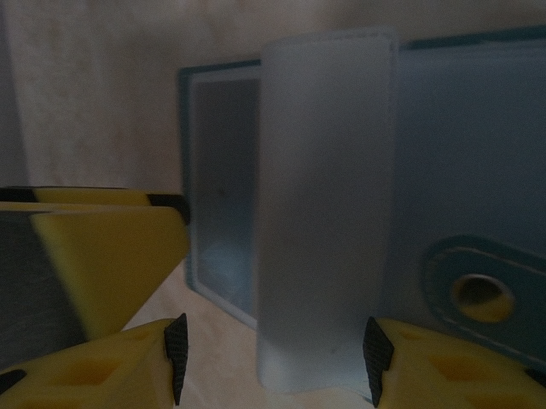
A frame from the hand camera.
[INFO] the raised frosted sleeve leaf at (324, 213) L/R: right
